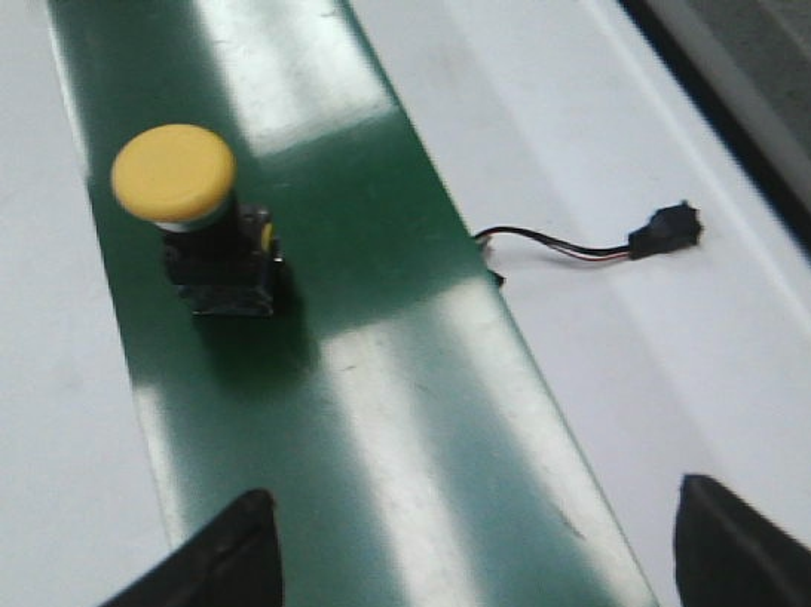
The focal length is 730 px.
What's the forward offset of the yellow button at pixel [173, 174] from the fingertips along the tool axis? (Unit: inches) Close to 4.6 inches.
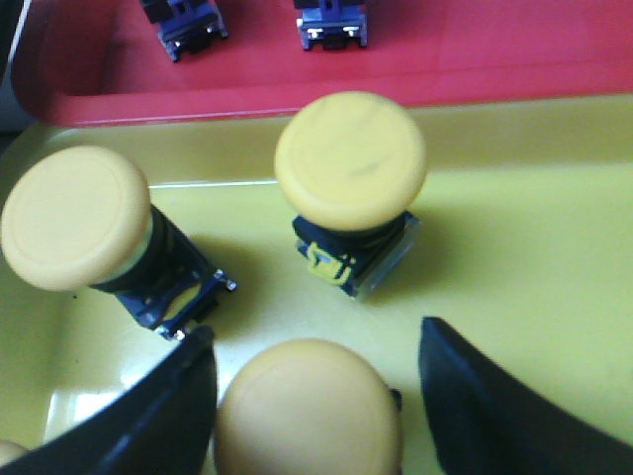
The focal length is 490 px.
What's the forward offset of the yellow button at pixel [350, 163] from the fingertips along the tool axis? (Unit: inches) Close to 0.8 inches.
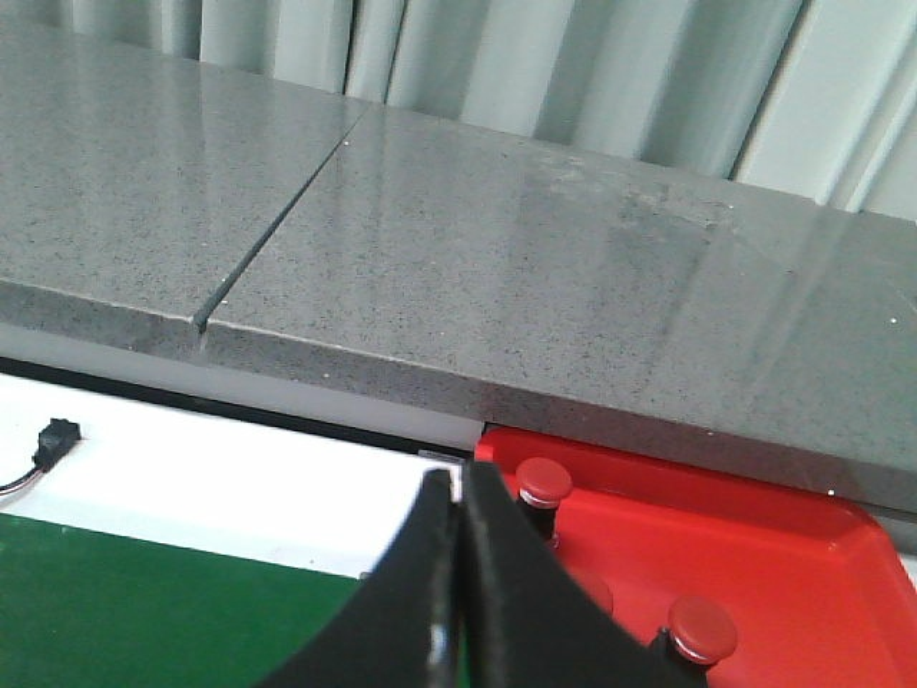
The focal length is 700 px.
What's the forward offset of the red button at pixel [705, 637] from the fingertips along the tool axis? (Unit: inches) Close to 8.2 inches.
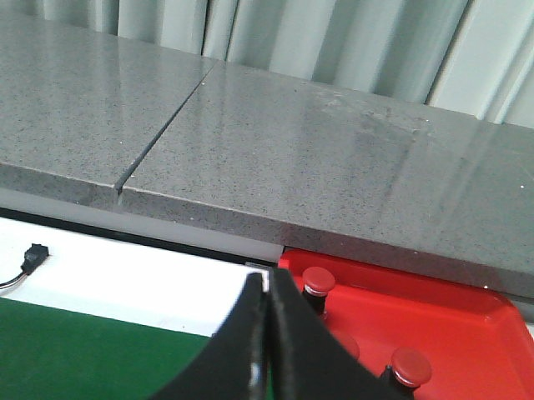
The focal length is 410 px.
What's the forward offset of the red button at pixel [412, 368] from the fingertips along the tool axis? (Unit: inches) Close to 8.3 inches.
